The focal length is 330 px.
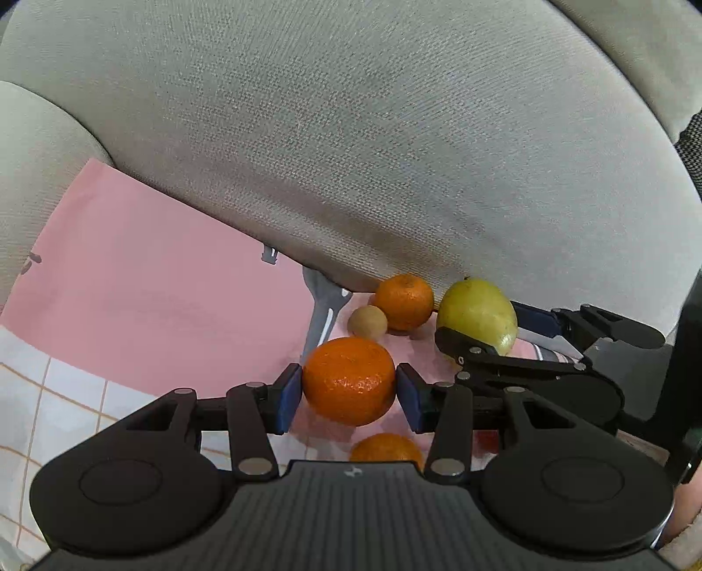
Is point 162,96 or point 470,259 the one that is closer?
point 162,96

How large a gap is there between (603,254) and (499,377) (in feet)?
0.638

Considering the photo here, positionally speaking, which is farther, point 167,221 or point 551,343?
point 551,343

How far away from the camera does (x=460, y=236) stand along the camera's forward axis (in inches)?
9.47

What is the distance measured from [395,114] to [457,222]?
9.3cm

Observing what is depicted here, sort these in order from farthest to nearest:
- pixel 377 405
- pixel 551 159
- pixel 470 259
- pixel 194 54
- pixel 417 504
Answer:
pixel 470 259 → pixel 551 159 → pixel 194 54 → pixel 377 405 → pixel 417 504

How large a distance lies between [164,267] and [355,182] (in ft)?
0.463

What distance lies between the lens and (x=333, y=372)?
0.437 feet

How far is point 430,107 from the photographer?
18.3cm

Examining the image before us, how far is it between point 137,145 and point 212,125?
69mm

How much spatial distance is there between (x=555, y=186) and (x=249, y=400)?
254 millimetres

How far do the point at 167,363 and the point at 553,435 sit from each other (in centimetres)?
18.5

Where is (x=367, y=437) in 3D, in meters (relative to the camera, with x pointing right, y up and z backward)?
(0.010, -0.086, -0.182)

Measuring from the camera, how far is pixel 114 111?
0.561ft

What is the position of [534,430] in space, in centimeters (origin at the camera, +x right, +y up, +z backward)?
(4.5, -3.4, -6.6)

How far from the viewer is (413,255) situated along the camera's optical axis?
0.826ft

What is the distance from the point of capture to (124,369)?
0.495 feet

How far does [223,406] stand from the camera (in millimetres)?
91

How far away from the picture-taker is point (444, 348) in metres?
0.231

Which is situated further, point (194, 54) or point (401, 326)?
point (401, 326)

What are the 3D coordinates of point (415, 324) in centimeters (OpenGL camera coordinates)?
(5.0, -2.5, -25.1)

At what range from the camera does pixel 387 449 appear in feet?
0.564

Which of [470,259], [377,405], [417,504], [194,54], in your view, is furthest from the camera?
[470,259]
